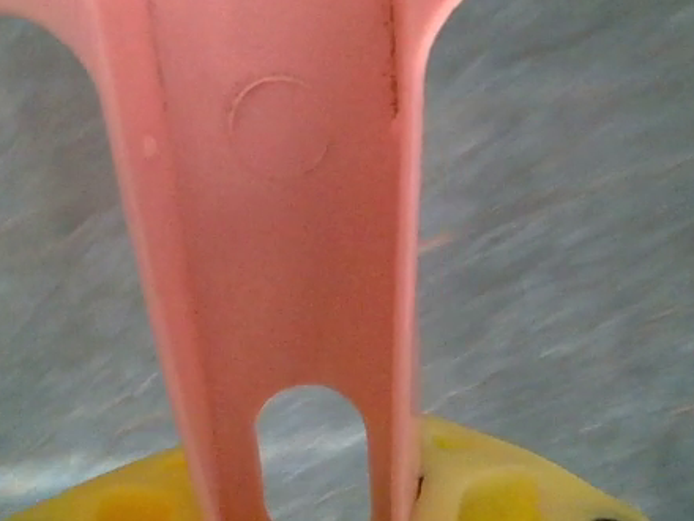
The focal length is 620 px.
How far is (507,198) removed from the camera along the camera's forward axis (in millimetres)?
356

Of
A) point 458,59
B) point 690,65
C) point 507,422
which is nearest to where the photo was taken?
point 458,59

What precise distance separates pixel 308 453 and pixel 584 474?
17.9cm

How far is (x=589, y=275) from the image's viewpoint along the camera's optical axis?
1.251 feet

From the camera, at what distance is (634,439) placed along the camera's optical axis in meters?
0.403

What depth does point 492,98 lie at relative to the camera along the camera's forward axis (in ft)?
1.142

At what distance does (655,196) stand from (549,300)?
10.2cm

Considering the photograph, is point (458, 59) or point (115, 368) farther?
point (458, 59)

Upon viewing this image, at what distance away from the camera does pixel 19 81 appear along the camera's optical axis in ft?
0.839

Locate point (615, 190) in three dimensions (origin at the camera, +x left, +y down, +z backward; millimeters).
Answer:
(-163, -43, -386)

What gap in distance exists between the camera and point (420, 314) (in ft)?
1.112

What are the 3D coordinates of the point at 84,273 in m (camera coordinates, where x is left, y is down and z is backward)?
(0.118, 0.006, -0.272)

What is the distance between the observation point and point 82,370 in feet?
0.902

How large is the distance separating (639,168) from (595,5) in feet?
0.336

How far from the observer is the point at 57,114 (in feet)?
0.861

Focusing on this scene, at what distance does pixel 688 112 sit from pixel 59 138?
0.376 m

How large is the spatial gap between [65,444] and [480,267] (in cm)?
22.9

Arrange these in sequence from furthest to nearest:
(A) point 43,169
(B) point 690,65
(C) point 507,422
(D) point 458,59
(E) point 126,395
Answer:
(B) point 690,65 → (C) point 507,422 → (D) point 458,59 → (E) point 126,395 → (A) point 43,169

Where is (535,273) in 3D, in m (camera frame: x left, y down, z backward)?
(-0.108, 0.007, -0.366)

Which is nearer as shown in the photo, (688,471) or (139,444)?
(139,444)

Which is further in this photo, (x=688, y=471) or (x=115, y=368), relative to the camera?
(x=688, y=471)

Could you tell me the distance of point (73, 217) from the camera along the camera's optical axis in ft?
0.881
